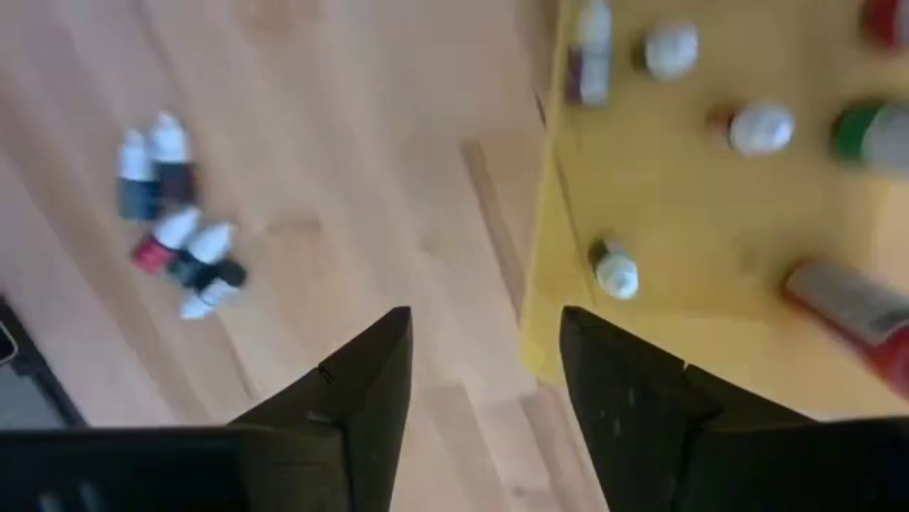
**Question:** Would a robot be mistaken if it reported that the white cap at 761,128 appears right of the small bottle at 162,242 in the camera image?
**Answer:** No

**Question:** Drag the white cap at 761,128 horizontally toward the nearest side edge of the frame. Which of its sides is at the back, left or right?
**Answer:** Left

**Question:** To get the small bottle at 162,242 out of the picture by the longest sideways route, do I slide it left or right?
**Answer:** Right

